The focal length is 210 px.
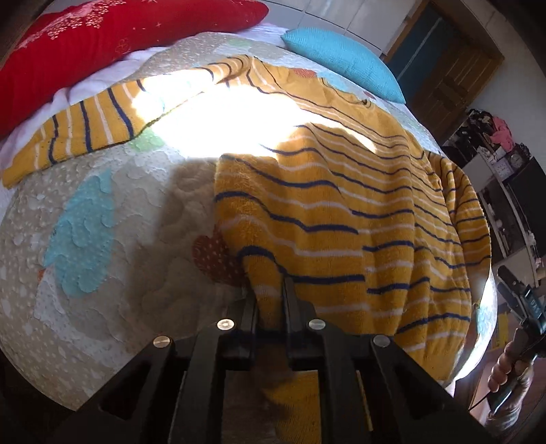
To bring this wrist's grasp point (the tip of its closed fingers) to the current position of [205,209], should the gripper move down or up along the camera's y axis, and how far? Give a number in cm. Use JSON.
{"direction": "up", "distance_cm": 4.8}

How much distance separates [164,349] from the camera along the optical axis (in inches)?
2.34

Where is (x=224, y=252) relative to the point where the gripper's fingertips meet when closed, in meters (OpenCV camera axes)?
(-0.031, -0.019, 0.006)

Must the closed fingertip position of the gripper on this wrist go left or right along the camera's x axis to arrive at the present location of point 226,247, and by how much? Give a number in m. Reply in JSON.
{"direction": "left", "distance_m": 0.030}

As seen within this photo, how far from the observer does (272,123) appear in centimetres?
23.3

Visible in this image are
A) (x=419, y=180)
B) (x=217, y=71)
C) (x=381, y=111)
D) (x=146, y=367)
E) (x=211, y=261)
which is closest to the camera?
(x=146, y=367)

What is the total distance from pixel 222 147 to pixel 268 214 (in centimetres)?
9.5

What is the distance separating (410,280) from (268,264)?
0.13 m

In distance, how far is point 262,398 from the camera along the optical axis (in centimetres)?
9.6

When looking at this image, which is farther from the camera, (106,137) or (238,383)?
(106,137)

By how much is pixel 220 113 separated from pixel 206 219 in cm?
14.4

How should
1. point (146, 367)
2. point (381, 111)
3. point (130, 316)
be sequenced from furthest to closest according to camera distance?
point (381, 111) → point (130, 316) → point (146, 367)

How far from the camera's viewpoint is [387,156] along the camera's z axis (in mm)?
262

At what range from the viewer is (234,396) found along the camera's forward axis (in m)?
0.09

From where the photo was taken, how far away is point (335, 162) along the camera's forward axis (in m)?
0.21

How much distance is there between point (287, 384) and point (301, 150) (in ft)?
0.61

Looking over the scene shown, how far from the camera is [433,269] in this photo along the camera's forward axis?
185mm

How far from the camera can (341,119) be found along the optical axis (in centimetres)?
28.4

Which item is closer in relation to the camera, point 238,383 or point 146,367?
point 146,367

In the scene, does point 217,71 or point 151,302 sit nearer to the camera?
point 151,302

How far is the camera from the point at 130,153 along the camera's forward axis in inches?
5.81

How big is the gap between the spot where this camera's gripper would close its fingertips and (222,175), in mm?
80

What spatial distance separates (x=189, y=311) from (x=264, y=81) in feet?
1.06

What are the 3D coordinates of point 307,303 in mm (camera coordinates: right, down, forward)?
(17, 35, 93)

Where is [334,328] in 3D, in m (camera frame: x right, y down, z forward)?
(0.025, 0.039, 0.073)

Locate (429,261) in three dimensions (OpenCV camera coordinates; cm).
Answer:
(16.5, 3.4, 17.2)

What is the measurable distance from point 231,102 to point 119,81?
7.30 inches
